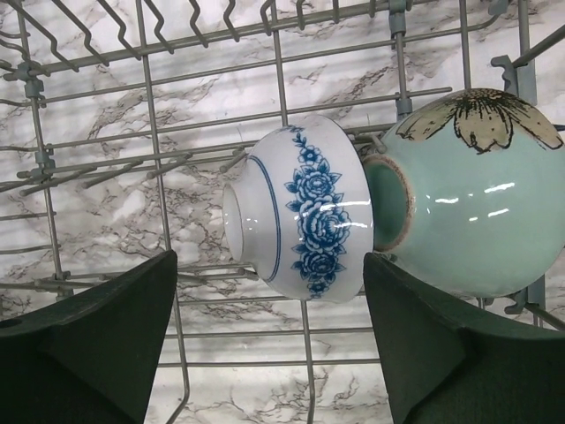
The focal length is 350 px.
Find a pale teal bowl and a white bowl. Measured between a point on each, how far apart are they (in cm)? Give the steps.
Pale teal bowl: pixel (468, 180), depth: about 15.6 cm
White bowl: pixel (298, 214), depth: about 17.0 cm
Offset across the image: about 7.8 cm
Depth offset = 17.0 - 15.6 = 1.4 cm
Straight-line distance = sqrt(offset across the image^2 + depth offset^2) = sqrt(7.8^2 + 1.4^2) = 7.9 cm
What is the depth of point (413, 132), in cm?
17.8
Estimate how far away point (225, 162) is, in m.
0.312
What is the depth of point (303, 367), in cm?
31.4
